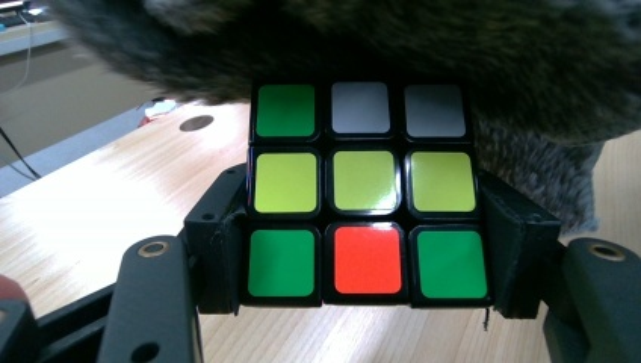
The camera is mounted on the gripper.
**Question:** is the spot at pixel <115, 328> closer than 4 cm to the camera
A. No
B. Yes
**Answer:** A.

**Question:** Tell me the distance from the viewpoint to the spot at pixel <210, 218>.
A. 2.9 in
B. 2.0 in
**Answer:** A.

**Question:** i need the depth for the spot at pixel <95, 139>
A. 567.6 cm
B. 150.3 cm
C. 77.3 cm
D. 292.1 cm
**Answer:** B.

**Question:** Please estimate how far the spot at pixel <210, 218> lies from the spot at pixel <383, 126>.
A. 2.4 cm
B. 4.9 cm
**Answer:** B.

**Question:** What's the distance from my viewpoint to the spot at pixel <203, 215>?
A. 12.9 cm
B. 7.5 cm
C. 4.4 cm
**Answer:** B.

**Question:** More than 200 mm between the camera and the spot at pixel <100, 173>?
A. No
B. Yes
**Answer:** B.

